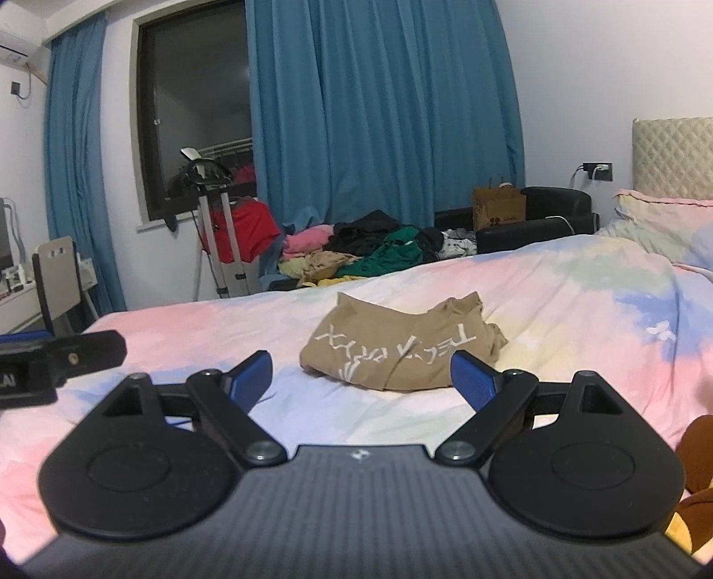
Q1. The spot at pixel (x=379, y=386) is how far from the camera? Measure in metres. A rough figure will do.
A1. 0.4

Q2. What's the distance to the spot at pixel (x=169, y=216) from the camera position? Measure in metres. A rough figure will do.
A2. 1.7

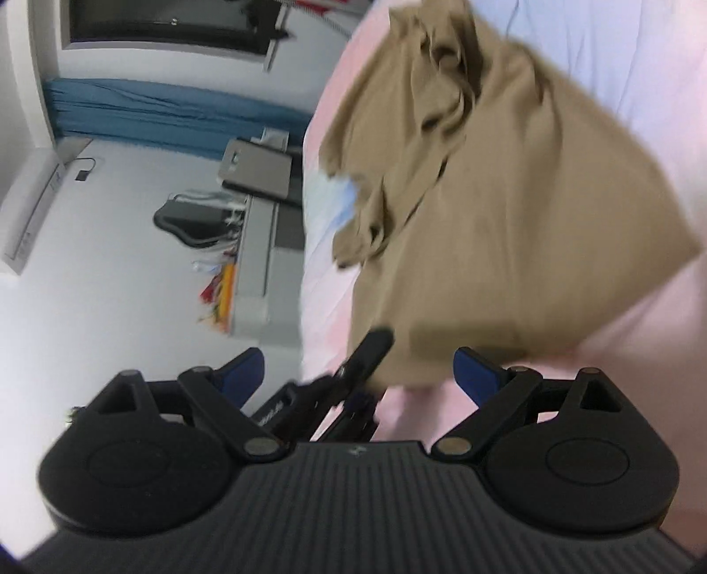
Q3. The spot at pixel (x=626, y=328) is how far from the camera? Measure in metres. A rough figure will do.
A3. 0.1

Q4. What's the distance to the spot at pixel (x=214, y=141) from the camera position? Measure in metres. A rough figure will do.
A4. 1.9

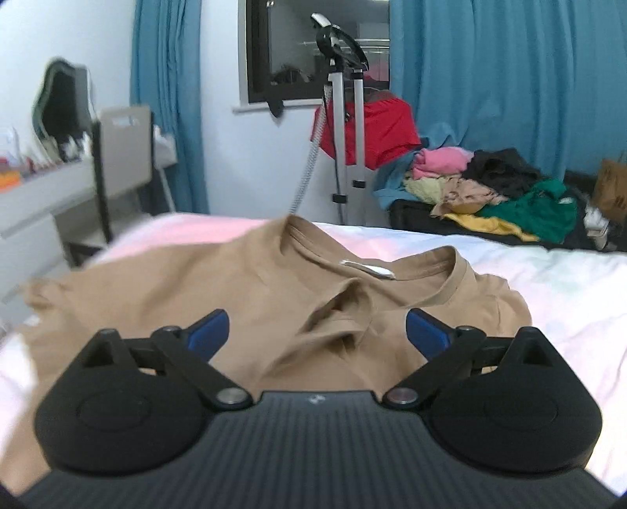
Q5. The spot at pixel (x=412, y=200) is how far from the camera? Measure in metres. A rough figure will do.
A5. 1.0

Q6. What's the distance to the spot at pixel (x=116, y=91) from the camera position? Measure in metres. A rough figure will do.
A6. 1.3

